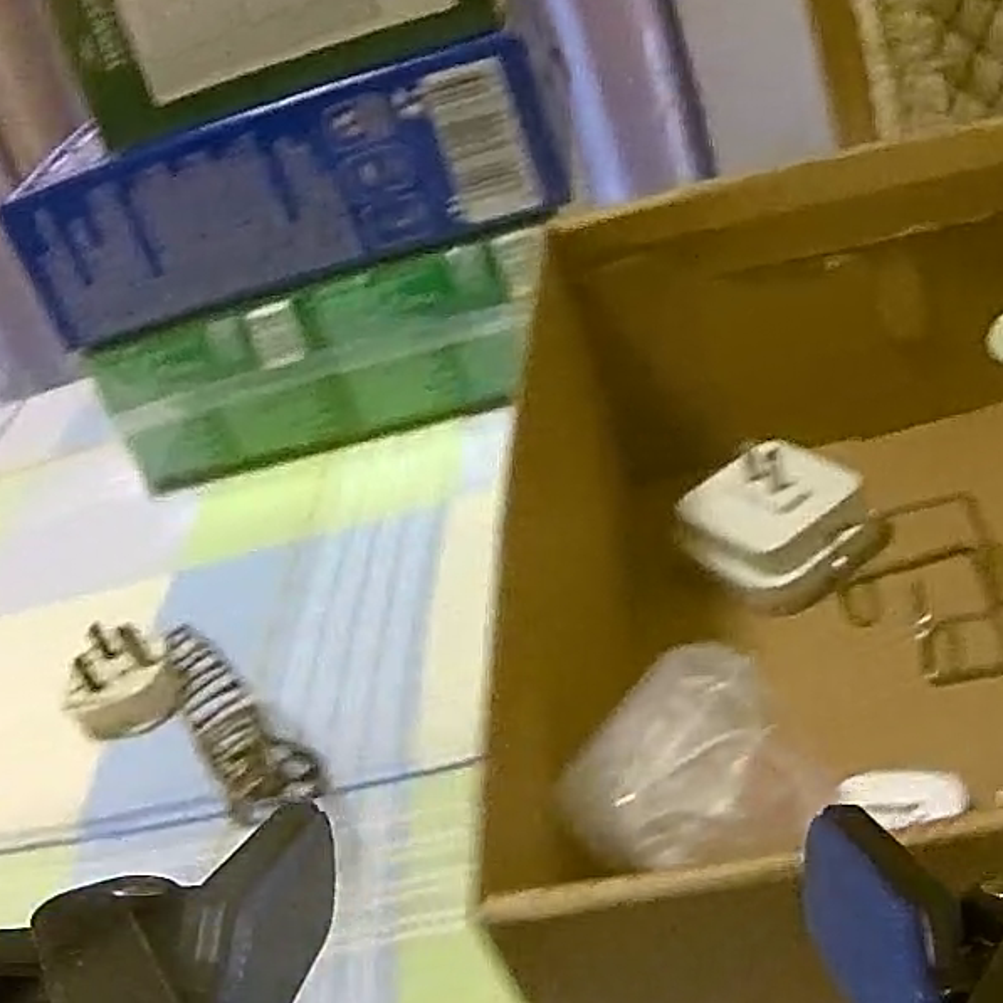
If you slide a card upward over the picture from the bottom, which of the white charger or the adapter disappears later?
the white charger
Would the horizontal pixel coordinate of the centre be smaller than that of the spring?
no
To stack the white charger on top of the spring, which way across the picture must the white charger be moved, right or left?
left
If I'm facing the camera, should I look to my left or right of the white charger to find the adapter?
right
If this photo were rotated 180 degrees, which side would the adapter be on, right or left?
right
